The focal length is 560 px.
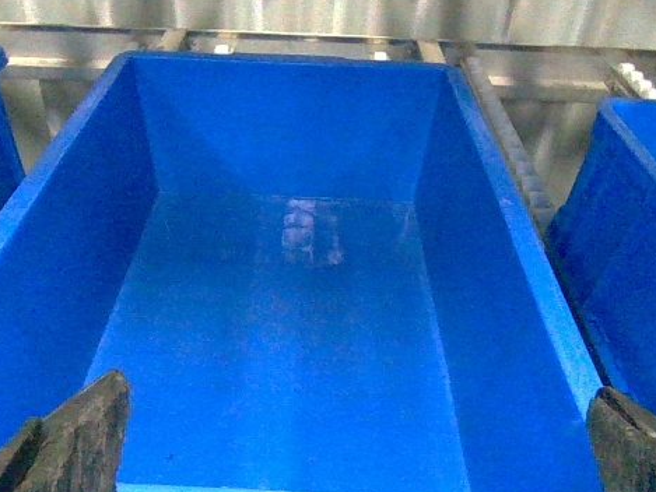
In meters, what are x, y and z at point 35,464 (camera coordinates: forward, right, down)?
(0.075, -0.041, 0.031)

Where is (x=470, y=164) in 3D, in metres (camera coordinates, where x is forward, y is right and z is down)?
(0.502, 0.125, -0.072)

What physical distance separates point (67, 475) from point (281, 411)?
1.304 ft

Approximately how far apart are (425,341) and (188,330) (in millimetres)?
227

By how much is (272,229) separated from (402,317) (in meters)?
0.195

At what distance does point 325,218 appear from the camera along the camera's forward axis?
0.683m

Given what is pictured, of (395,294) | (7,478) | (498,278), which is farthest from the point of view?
(395,294)

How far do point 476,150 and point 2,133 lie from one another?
0.478 metres

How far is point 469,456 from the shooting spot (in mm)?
425

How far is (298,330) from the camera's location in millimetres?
536

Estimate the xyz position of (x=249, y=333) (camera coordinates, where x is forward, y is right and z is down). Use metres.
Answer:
(0.528, -0.075, 0.084)

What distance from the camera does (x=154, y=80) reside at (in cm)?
61.7

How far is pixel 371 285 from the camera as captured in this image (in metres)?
0.592

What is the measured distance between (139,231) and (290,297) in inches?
7.70

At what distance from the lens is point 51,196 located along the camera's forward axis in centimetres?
40.8

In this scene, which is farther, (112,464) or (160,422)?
(160,422)

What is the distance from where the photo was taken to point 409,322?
55.3 cm

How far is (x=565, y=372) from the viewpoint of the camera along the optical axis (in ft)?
0.950

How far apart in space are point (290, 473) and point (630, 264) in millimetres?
336

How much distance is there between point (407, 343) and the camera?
0.531 m

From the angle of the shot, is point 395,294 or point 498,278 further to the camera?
point 395,294

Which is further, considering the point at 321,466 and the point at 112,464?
the point at 321,466

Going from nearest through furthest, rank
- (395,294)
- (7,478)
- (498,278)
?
(7,478) → (498,278) → (395,294)
